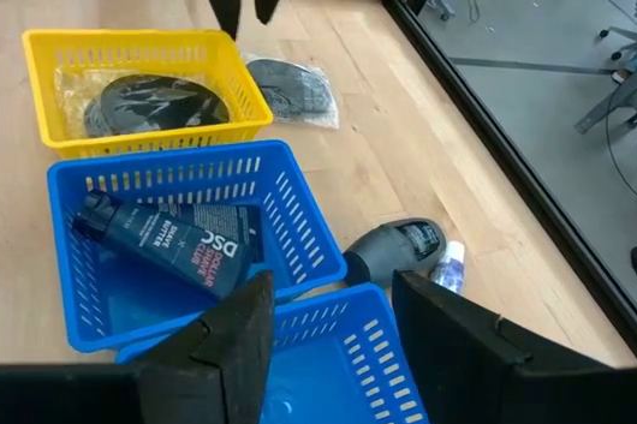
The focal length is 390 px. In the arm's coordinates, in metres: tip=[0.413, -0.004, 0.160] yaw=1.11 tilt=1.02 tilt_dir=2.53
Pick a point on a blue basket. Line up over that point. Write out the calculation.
Blue basket: pixel (129, 302)
Where the gripper would land: (247, 405)
Error right in the picture: about -0.080 m
Error up in the picture: about 0.054 m
Picture right, in the arm's axes = (cos(yaw), sin(yaw)) = (cos(1.11), sin(1.11)) = (0.445, 0.896)
Picture up, in the arm's axes = (-sin(yaw), cos(yaw)) = (-0.896, 0.445)
Move = error right * picture right + error up * picture up = -0.080 * (0.445, 0.896) + 0.054 * (-0.896, 0.445) = (-0.084, -0.048) m
Goal = tip + move = (0.413, -0.004) + (-0.084, -0.048) = (0.329, -0.052) m
Length of the move = sqrt((-0.084)^2 + (-0.048)^2) = 0.097 m
Lined up before the move (within 0.02 m)? 0.097 >= 0.02, so no
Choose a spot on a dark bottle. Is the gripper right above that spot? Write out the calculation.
Dark bottle: pixel (140, 232)
Where the gripper would land: (247, 405)
Error right in the picture: about -0.076 m
Error up in the picture: about 0.074 m
Picture right, in the arm's axes = (cos(yaw), sin(yaw)) = (cos(1.11), sin(1.11)) = (0.445, 0.896)
Picture up, in the arm's axes = (-sin(yaw), cos(yaw)) = (-0.896, 0.445)
Move = error right * picture right + error up * picture up = -0.076 * (0.445, 0.896) + 0.074 * (-0.896, 0.445) = (-0.100, -0.035) m
Goal = tip + move = (0.413, -0.004) + (-0.100, -0.035) = (0.313, -0.039) m
Length of the move = sqrt((-0.100)^2 + (-0.035)^2) = 0.106 m
Lined up (within 0.02 m)? 0.106 >= 0.02, so no
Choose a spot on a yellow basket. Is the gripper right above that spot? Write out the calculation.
Yellow basket: pixel (195, 55)
Where the gripper would land: (247, 405)
Error right in the picture: about -0.075 m
Error up in the picture: about 0.268 m
Picture right, in the arm's axes = (cos(yaw), sin(yaw)) = (cos(1.11), sin(1.11)) = (0.445, 0.896)
Picture up, in the arm's axes = (-sin(yaw), cos(yaw)) = (-0.896, 0.445)
Move = error right * picture right + error up * picture up = -0.075 * (0.445, 0.896) + 0.268 * (-0.896, 0.445) = (-0.274, 0.052) m
Goal = tip + move = (0.413, -0.004) + (-0.274, 0.052) = (0.139, 0.048) m
Length of the move = sqrt((-0.274)^2 + 0.052^2) = 0.279 m
Lined up (within 0.02 m)? 0.279 >= 0.02, so no
